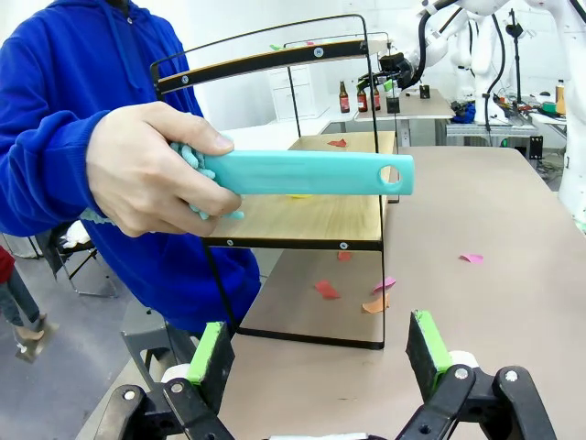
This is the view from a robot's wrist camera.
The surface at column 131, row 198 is 27.2 cm above the work surface.
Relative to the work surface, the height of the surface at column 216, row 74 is 33.4 cm.
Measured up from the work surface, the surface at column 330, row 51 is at 33.5 cm.
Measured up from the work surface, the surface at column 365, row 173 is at 25.9 cm.
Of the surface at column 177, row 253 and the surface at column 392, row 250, the surface at column 392, row 250 is lower.
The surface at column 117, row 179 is 28.6 cm above the work surface.
